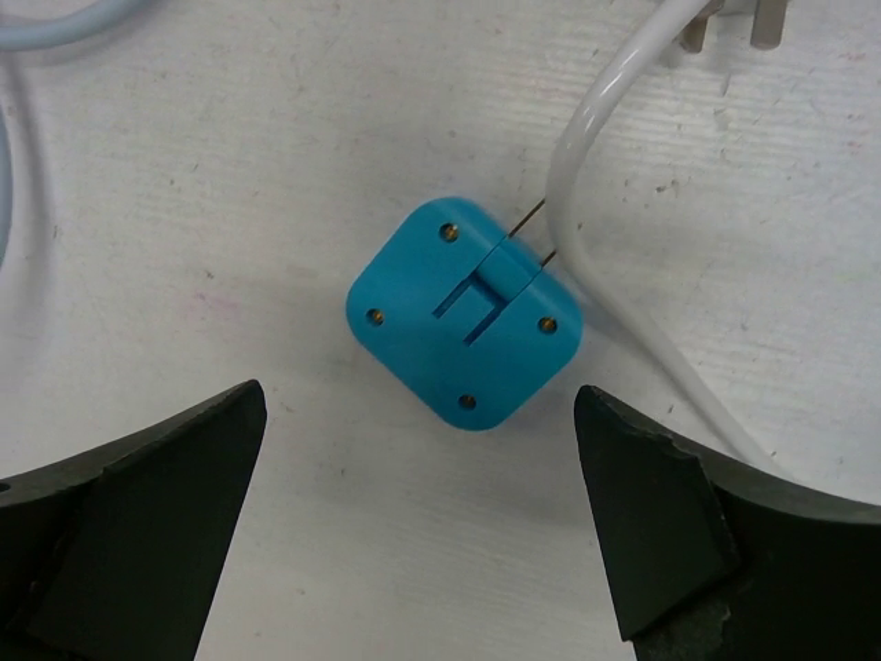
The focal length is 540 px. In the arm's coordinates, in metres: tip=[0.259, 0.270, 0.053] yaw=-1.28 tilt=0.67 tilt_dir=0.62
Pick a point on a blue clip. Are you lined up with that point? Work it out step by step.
Blue clip: pixel (457, 309)
Where the gripper would land if lowered straight down: (438, 373)
Error right in the picture: about 0.005 m
Error up in the picture: about 0.021 m
Picture right, in the arm's axes = (cos(yaw), sin(yaw)) = (cos(-1.28), sin(-1.28)) = (0.287, -0.958)
Picture up, in the arm's axes = (-sin(yaw), cos(yaw)) = (0.958, 0.287)
Move = error right * picture right + error up * picture up = 0.005 * (0.287, -0.958) + 0.021 * (0.958, 0.287) = (0.022, 0.001) m
New position = tip + move = (0.259, 0.270) + (0.022, 0.001) = (0.281, 0.271) m
Length of the move = sqrt(0.022^2 + 0.001^2) = 0.022 m
Lined up (within 0.02 m)? 0.022 >= 0.02, so no
